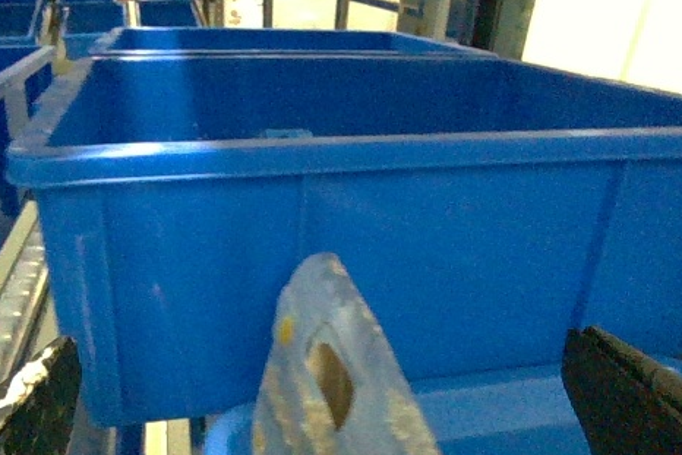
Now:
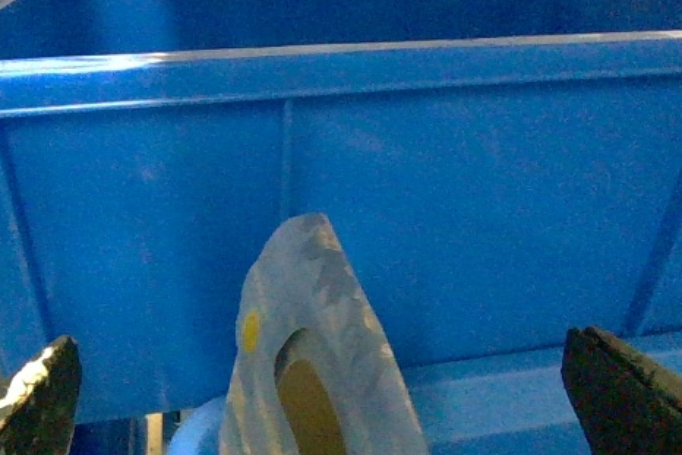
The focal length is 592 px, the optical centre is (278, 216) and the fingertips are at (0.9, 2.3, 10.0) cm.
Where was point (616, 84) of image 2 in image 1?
[547, 166]
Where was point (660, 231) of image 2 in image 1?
[583, 275]
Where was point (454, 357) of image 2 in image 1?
[430, 375]
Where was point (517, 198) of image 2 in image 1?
[475, 249]
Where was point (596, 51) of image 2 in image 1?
[533, 144]
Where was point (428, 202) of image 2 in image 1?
[408, 251]
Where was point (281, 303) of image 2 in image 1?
[308, 308]
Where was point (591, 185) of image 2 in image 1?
[531, 239]
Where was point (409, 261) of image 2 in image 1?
[394, 297]
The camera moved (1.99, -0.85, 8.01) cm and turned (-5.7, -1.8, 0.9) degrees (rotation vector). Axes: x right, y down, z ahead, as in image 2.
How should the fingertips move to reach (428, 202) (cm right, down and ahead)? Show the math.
Same point in image 1: (408, 251)
Lens distortion: small
Corrected for the turn = (408, 251) rotated by (5.7, 1.8, -0.9) degrees = (428, 190)
Shift in y = 190 - 202 = -12 px
Pixels from centre = 190 - 216 = -26 px
Depth = (focal length * move down - pixels from centre * move ahead) / shift = (592 * (-0.85) - (-26) * 8.01) / (-12) = (-503.2 - (-208.26)) / (-12) = -294.94 / (-12) = 24.6 cm
Right of the camera = (x - centre x) * depth / focal length = (428 - 278) * 24.6 / 592 = 6.2 cm
Down from the camera = (y - centre y) * depth / focal length = (202 - 216) * 24.6 / 592 = -0.6 cm
Offset = (right, down, depth) - fingertips = (6.2, -0.6, 24.6) - (0.9, 2.3, 10.0) = (5.3, -2.9, 14.6) cm
If I closed now, would that point be between the fingertips? no
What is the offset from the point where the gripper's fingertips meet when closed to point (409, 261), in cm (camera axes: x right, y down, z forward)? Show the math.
Same point in image 1: (394, 297)
Lens distortion: small
Corrected for the turn = (394, 297) rotated by (5.7, 1.8, -0.9) degrees = (413, 236)
Shift in y = 236 - 261 = -25 px
Pixels from centre = 236 - 216 = 20 px
Depth = (focal length * move down - pixels from centre * move ahead) / shift = (592 * (-0.85) - 20 * 8.01) / (-25) = (-503.2 - 160.2) / (-25) = -663.4 / (-25) = 26.5 cm
Right of the camera = (x - centre x) * depth / focal length = (409 - 278) * 26.5 / 592 = 5.9 cm
Down from the camera = (y - centre y) * depth / focal length = (261 - 216) * 26.5 / 592 = 2.0 cm
Offset = (right, down, depth) - fingertips = (5.9, 2.0, 26.5) - (0.9, 2.3, 10.0) = (5.0, -0.3, 16.5) cm
If I closed now, would that point be between the fingertips? no
